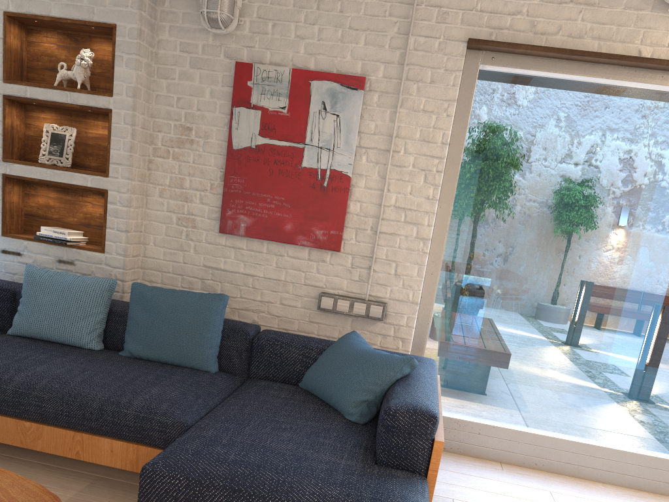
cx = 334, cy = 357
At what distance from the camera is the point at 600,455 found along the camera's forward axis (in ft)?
11.2

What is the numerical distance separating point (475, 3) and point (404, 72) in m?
0.48

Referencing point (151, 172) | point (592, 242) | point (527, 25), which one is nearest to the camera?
point (527, 25)

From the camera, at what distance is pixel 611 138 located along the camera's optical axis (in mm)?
3094

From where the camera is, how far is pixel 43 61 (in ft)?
11.2

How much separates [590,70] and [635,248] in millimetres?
974

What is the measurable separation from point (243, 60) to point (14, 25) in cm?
135

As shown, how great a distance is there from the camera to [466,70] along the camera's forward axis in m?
3.08

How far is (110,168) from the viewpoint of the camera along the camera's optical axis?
3.30 m

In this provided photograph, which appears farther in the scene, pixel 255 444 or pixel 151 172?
pixel 151 172

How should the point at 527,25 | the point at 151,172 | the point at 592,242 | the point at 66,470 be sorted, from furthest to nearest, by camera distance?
1. the point at 151,172
2. the point at 592,242
3. the point at 527,25
4. the point at 66,470

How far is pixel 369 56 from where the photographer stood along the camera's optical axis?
122 inches

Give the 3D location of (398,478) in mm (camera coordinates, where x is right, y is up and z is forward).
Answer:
(237, -447, 2096)

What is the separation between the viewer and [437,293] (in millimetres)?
3417

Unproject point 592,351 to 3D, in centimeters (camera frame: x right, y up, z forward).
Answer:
(152, 3, 335)

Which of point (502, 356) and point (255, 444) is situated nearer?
point (255, 444)

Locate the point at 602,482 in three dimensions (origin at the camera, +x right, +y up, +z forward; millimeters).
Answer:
(1615, -753, 3439)

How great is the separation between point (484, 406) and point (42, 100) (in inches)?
125

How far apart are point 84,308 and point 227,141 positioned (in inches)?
49.6

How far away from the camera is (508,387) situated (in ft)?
11.4

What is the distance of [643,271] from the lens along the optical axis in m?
3.21

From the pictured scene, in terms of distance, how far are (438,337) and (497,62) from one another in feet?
5.04

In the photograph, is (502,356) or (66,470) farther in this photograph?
(502,356)
